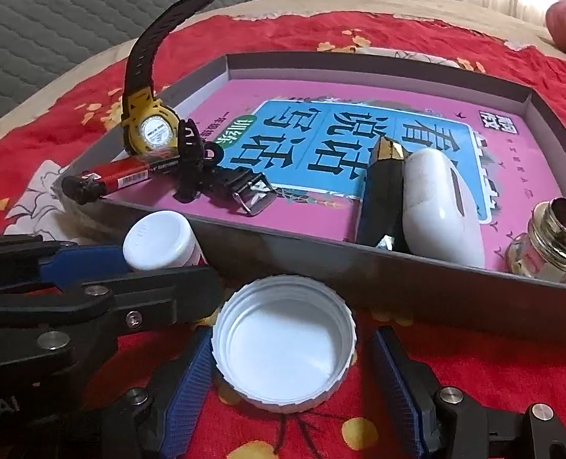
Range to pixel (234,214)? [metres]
about 0.164 metres
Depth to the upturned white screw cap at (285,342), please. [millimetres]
about 113 millimetres
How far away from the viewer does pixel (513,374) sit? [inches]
about 3.7 inches
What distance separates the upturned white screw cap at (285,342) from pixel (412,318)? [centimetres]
about 5.2 centimetres
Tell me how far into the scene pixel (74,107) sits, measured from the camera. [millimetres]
about 311 millimetres
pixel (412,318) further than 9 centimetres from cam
yes
